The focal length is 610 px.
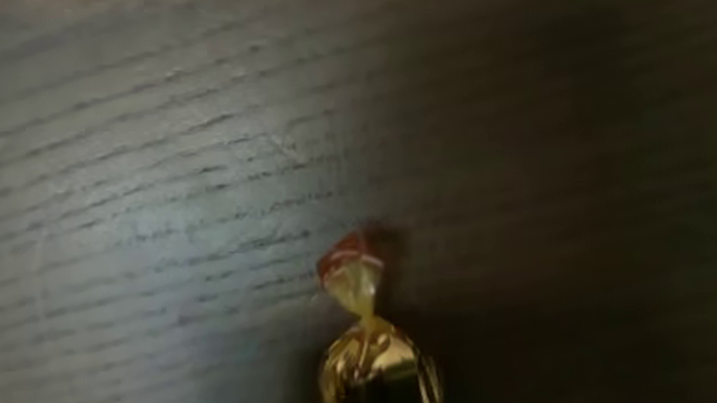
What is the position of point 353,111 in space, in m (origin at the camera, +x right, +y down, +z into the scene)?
(-0.001, -0.016, 0.113)

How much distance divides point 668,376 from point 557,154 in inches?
1.90

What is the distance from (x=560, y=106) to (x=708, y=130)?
2.8cm

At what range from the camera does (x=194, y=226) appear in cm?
11.4

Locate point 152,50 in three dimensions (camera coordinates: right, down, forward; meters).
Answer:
(-0.037, -0.027, 0.113)

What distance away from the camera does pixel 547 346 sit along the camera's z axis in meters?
0.113

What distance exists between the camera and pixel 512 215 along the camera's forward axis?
0.369ft

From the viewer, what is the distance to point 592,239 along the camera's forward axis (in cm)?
11.2

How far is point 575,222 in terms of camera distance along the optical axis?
11.2 centimetres

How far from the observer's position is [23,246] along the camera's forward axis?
0.116 m

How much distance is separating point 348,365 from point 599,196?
0.184ft

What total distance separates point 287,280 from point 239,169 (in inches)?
0.89

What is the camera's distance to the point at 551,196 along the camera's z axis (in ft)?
0.367

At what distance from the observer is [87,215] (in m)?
0.115
